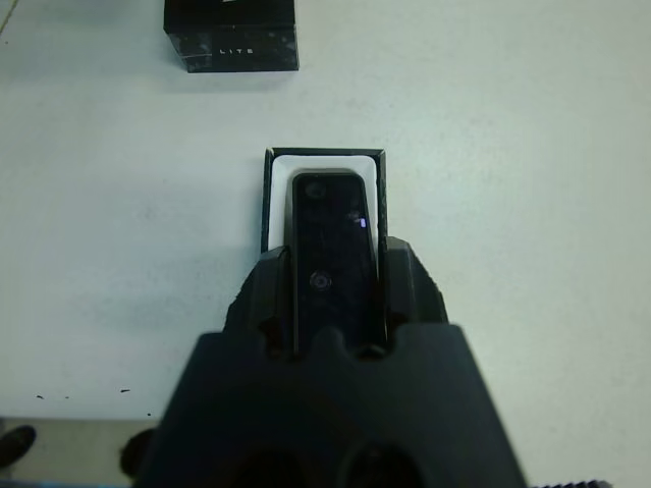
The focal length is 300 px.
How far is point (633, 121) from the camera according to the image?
0.521ft

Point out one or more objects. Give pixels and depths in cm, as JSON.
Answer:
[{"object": "box", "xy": [323, 161], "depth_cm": 12.4}]

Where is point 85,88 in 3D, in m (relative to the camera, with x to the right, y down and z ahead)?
(-0.119, -0.077, 0.156)

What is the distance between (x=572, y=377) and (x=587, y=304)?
0.036 metres

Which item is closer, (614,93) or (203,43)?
(203,43)

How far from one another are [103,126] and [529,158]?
0.697ft

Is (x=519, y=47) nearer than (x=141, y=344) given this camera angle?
No

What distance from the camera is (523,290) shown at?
0.142 meters

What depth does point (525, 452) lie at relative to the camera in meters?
0.129

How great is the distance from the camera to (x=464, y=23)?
16.7cm

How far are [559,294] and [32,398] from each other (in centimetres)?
24.8

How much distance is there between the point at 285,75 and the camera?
159 mm

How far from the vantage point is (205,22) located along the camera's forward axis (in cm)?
13.3

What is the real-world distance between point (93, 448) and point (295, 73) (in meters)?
0.197

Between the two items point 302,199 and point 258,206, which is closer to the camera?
point 302,199

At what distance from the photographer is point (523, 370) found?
136mm

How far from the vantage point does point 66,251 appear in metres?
0.141

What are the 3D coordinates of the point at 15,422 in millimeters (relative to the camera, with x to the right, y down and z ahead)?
(-137, 78, 127)
